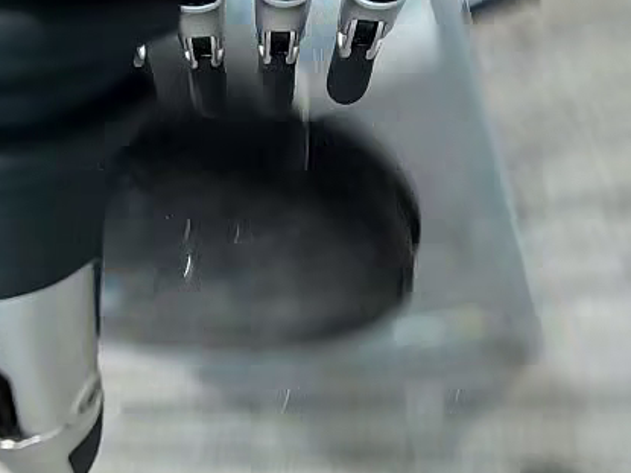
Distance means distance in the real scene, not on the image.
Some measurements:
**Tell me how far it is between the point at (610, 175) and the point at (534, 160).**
around 8.7 cm

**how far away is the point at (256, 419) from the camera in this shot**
around 73.1 cm

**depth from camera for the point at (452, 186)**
around 29.4 cm

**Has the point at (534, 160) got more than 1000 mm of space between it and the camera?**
nope

